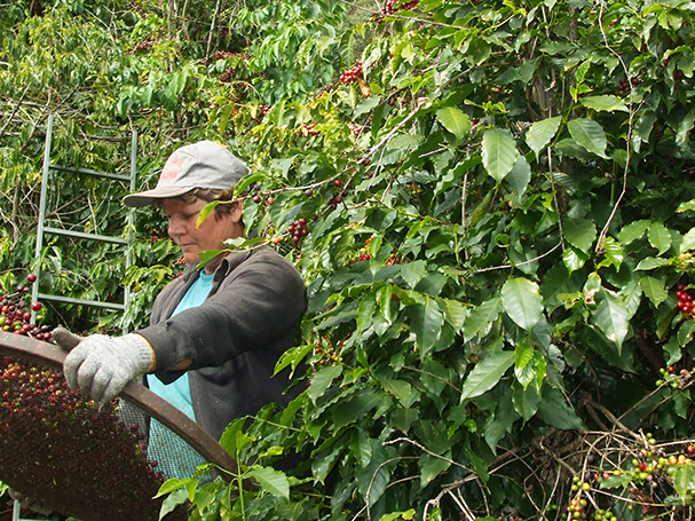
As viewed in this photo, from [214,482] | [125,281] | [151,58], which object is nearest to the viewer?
[214,482]

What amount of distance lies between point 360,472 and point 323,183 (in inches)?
21.5

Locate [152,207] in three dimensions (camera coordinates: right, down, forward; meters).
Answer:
(-0.92, -0.25, 4.53)

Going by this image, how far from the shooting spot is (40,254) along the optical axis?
4313 millimetres

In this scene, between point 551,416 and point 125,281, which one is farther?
point 125,281

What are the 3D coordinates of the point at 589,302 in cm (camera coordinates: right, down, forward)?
(37, 6, 148)

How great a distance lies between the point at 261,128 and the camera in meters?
3.36

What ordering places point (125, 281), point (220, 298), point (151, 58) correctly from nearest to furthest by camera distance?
point (220, 298) < point (125, 281) < point (151, 58)

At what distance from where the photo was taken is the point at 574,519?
1.46 m

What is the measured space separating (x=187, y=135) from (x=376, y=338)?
132 inches

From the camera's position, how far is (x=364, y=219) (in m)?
1.76

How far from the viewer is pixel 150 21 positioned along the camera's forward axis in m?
5.16

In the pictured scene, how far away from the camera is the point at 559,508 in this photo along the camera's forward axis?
1.57 metres

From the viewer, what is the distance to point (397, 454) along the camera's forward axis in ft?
5.12

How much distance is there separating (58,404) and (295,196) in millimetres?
602

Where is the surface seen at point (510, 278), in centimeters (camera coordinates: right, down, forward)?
(25, 3, 147)

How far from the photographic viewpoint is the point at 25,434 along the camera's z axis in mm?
1575

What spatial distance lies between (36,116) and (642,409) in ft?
12.6

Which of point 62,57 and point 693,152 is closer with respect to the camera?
point 693,152

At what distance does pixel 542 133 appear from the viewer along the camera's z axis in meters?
1.56

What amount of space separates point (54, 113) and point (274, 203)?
9.91 ft

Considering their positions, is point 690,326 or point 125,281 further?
point 125,281

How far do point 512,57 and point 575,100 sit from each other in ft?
0.66
